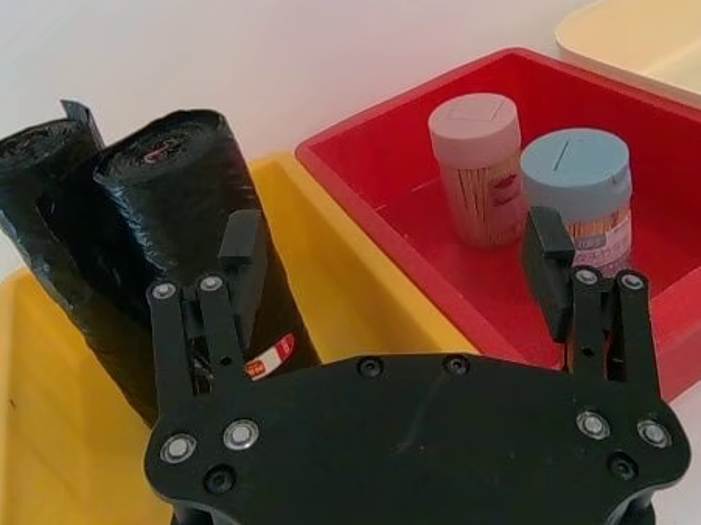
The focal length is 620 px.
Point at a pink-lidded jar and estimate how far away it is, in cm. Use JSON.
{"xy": [476, 171], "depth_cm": 33.9}
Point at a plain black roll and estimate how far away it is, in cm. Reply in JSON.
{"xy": [27, 187], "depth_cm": 22.5}
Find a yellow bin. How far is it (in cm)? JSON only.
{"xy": [16, 449], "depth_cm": 24.4}
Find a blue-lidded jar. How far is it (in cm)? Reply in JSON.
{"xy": [577, 193], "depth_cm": 27.2}
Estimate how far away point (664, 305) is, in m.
0.221
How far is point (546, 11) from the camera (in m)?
0.543
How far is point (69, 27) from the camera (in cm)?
38.6
